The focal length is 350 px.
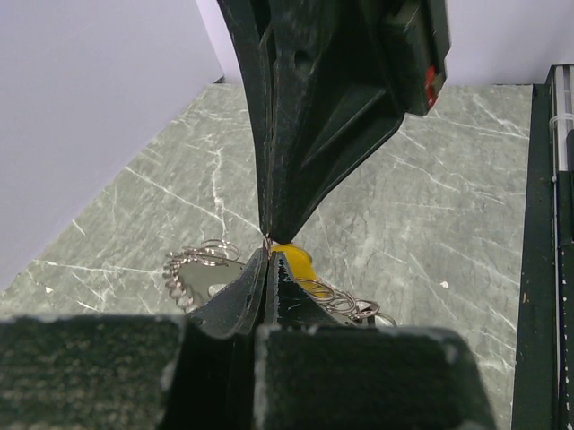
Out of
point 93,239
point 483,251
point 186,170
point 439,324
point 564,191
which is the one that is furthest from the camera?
point 186,170

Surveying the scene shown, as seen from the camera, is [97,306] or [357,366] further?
[97,306]

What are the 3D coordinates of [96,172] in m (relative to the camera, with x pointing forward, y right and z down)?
(0.678, -0.369, -0.087)

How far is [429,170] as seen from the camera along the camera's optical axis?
51.7 centimetres

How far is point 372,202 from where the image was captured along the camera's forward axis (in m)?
0.500

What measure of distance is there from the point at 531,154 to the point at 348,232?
11.37 inches

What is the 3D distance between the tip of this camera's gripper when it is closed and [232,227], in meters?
0.391

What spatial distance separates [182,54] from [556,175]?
757 millimetres

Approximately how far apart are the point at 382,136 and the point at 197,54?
81.1cm

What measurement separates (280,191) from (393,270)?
317mm

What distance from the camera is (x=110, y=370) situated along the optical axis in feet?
0.101

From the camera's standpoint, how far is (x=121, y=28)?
0.661 metres

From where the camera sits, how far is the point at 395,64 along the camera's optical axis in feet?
0.424

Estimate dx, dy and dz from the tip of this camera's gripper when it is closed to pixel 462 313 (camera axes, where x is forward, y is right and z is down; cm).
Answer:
(21.9, 19.3, 8.5)

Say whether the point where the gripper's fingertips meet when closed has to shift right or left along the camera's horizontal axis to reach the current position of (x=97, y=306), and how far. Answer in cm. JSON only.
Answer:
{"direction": "left", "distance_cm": 26.2}

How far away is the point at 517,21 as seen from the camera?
58.0cm

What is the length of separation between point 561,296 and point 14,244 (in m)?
0.765

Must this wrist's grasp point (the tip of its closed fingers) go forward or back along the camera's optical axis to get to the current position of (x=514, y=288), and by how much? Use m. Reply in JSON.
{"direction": "forward", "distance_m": 0.223}

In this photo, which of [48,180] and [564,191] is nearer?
[564,191]

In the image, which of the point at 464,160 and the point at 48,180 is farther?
the point at 48,180

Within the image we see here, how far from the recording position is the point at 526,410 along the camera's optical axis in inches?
11.91

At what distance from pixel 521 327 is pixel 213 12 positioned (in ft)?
2.750

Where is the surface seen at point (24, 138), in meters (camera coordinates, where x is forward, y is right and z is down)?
(0.557, -0.419, -0.127)

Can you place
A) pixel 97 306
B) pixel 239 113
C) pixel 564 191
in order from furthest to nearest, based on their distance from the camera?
1. pixel 239 113
2. pixel 97 306
3. pixel 564 191

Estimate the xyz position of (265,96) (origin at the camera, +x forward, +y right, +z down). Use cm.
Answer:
(13.1, -0.7, -4.5)

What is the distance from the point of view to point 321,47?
0.107 m

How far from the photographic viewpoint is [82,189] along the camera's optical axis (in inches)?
25.97
